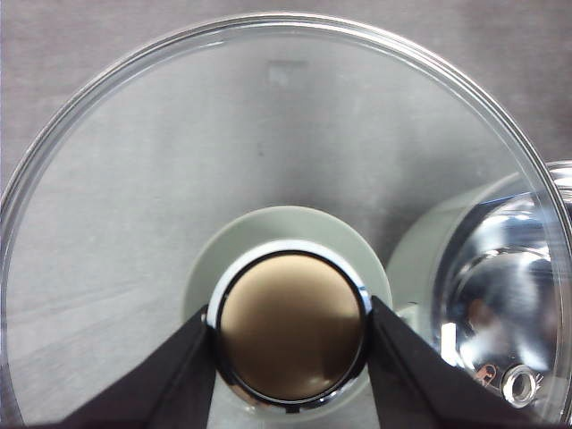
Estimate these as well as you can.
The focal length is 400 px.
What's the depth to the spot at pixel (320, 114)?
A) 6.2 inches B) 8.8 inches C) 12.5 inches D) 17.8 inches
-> D)
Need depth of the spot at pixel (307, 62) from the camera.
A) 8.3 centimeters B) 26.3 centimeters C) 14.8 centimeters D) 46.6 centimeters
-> D)
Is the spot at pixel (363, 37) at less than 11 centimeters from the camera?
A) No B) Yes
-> A)
